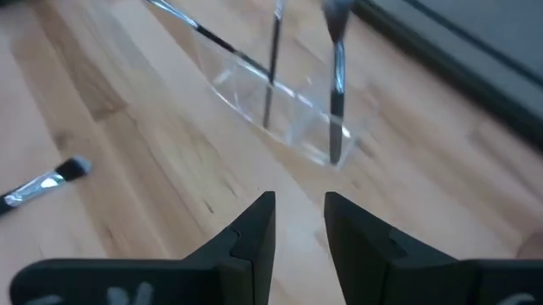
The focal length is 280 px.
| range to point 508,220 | 0.255 m |
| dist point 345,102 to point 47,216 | 0.316 m |
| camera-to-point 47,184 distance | 0.263 m |
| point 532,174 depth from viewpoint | 0.277 m |
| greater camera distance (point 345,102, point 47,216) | point 345,102 |
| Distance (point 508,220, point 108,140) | 0.399 m |
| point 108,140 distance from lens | 0.290 m |
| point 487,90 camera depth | 0.302 m |
